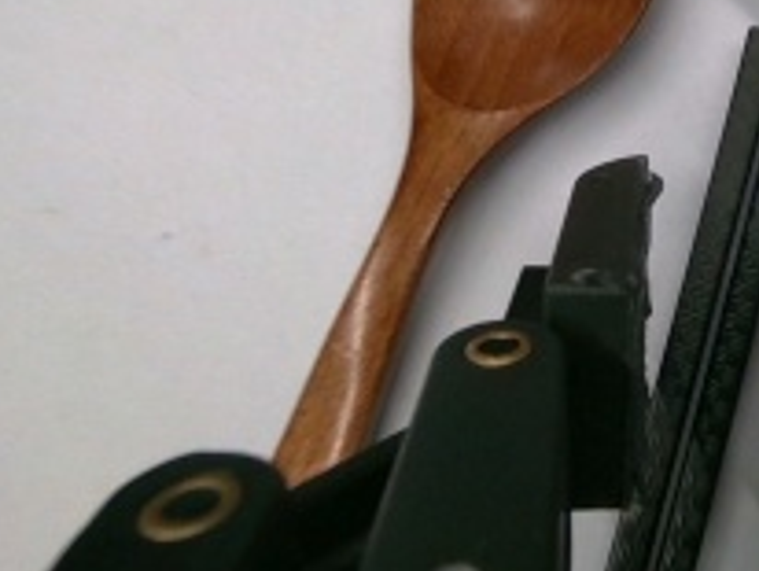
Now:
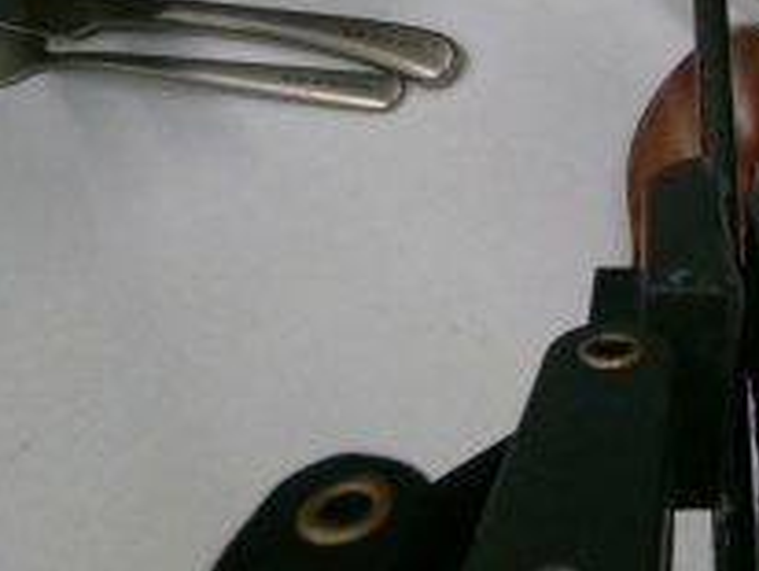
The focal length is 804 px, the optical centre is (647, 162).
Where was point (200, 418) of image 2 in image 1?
out of view
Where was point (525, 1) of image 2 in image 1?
out of view
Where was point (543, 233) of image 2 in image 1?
[299, 94]
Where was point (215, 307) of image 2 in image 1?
out of view
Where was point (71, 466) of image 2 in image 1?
out of view
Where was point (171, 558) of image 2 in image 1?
out of view
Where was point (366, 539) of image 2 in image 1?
on the gripper
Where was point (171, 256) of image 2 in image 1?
out of view
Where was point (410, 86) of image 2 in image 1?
out of view
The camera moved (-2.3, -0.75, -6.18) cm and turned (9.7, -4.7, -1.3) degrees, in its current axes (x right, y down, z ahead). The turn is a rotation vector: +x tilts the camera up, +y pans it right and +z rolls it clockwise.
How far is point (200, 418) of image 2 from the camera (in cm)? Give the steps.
Same point in image 1: out of view, so can't triangulate
Depth ~ 19.2 cm
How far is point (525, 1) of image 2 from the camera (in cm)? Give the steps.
Same point in image 1: out of view, so can't triangulate
Depth ~ 25.6 cm
